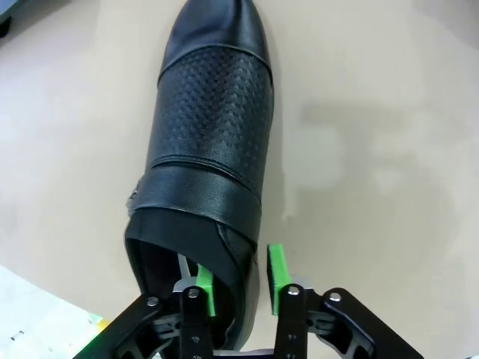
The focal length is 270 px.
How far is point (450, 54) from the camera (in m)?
0.141
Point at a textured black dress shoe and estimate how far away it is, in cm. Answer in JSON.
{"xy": [195, 205], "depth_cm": 11.2}
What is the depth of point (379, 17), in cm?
15.2
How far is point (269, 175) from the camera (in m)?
0.198
